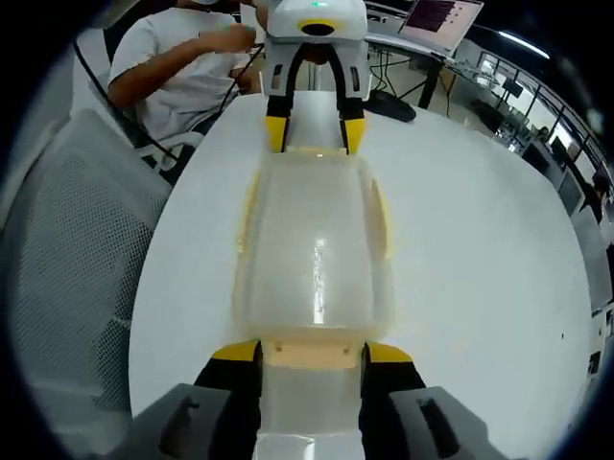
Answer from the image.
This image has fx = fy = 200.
- Depth estimate for the spot at pixel (444, 112), please.
- 215 centimeters.
- I'm wondering how far the spot at pixel (444, 112) is from the spot at pixel (480, 201).
- 343 centimeters.
- The spot at pixel (283, 267) from the spot at pixel (283, 216), distance?
- 4 centimeters.
- how about the spot at pixel (283, 216), is it farther than 7 centimeters from the camera
- Yes.
- From where the camera sits, does the spot at pixel (278, 222) lie nearer than the spot at pixel (385, 346)?
- No.
